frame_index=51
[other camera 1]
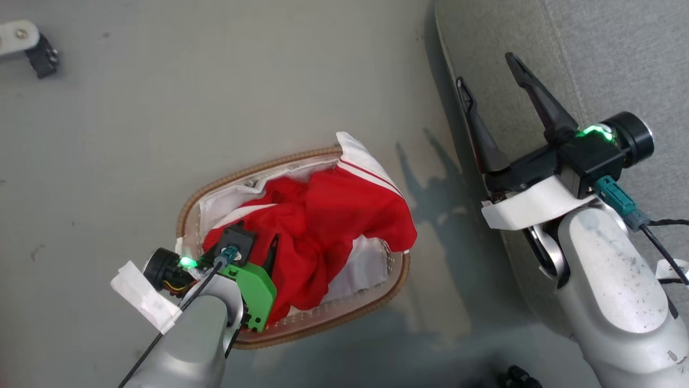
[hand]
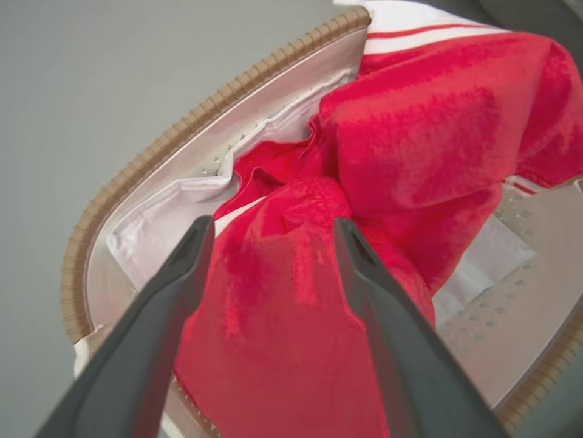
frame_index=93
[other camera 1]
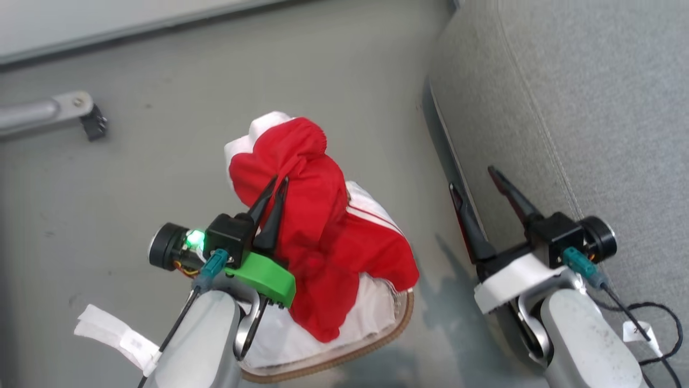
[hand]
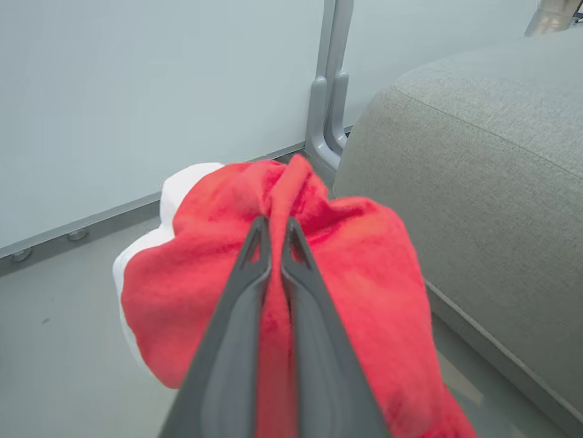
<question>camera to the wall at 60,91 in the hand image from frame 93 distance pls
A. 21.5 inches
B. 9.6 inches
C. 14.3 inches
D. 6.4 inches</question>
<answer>C</answer>
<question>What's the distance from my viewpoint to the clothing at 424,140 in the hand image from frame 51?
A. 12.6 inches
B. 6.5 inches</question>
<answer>B</answer>
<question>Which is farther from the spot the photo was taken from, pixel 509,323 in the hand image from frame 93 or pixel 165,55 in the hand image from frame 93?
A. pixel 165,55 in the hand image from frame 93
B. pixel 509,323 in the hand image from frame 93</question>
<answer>A</answer>
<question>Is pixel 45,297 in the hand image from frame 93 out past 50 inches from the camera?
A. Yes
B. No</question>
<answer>B</answer>
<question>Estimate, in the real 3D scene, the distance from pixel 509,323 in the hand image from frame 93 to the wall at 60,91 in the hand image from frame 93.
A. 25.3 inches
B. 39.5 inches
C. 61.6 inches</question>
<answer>A</answer>
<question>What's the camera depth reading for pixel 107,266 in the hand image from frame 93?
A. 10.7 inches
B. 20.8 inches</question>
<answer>B</answer>
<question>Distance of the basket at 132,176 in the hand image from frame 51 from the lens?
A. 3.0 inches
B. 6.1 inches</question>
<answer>B</answer>
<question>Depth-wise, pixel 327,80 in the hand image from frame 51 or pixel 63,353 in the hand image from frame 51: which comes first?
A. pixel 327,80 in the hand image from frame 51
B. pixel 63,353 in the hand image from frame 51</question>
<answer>A</answer>
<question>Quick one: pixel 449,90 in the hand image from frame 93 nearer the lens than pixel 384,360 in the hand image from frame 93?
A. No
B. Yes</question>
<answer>A</answer>
